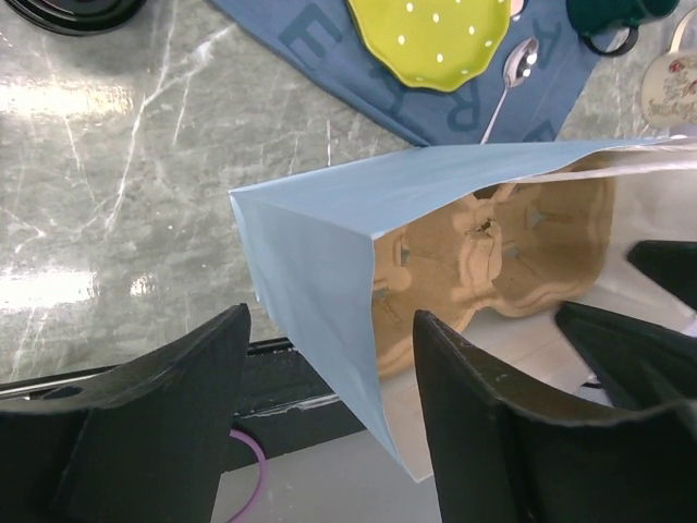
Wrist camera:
Scanning this image right to left, as in Arabic, would you reach the brown pulp cup carrier after or before the centre?
before
If a tag for the gripper must sit beside it facing the brown pulp cup carrier, should it go on the gripper's right or left side?
right
